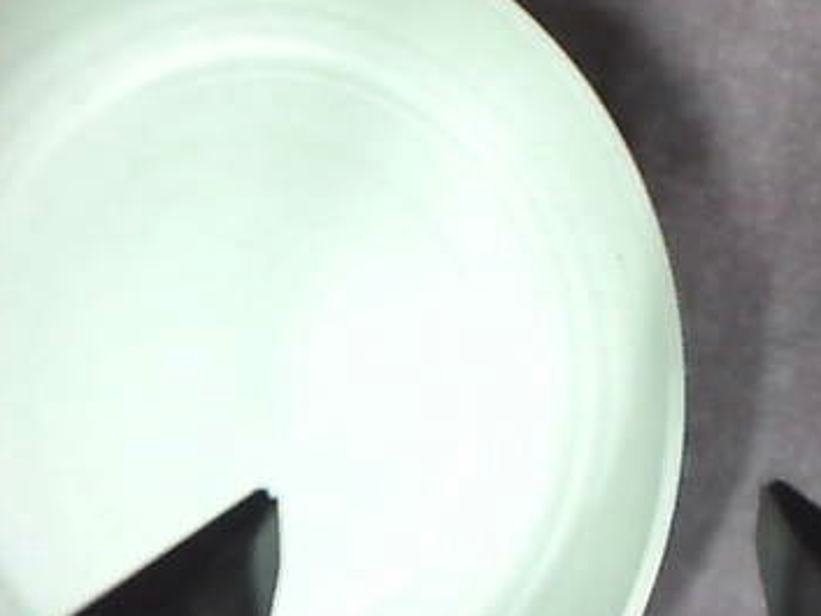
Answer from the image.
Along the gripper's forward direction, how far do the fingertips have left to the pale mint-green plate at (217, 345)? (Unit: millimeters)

About 109 mm

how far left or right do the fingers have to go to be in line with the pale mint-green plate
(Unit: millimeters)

Left: 67 mm

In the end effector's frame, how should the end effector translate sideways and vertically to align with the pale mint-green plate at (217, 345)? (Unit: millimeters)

Left: 67 mm; down: 29 mm

